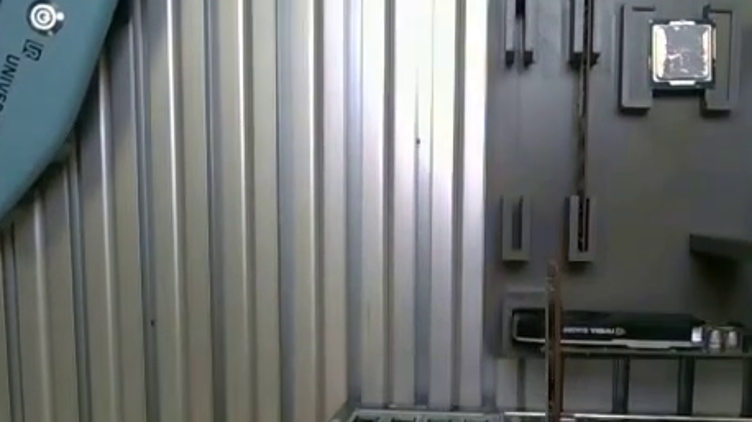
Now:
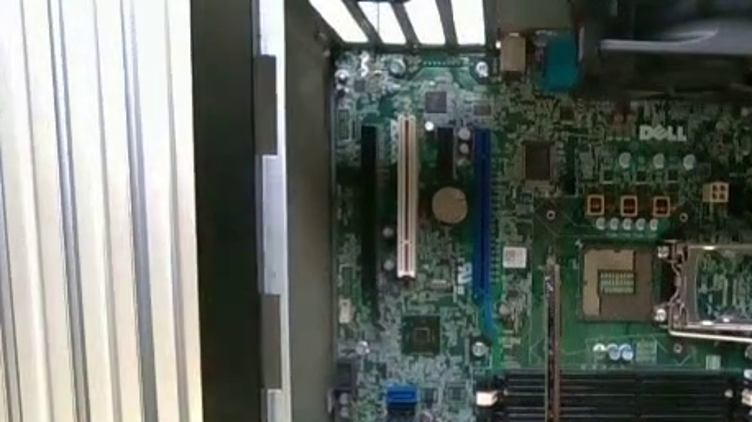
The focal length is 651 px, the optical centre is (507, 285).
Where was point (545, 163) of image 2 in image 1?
out of view
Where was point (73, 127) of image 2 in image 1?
out of view
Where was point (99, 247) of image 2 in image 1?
out of view
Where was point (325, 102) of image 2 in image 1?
out of view
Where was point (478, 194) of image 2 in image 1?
out of view
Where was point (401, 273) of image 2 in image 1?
out of view
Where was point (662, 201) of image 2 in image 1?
out of view
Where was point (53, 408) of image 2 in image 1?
out of view
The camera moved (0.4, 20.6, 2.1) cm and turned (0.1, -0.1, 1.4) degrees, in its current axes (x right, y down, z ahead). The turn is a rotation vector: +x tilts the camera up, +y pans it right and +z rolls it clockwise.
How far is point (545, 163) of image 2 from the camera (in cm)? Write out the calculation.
Match in image 1: out of view, so can't triangulate
Depth ≈ 35.8 cm
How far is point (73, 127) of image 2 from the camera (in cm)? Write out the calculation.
Match in image 1: out of view, so can't triangulate
Depth ≈ 36.5 cm
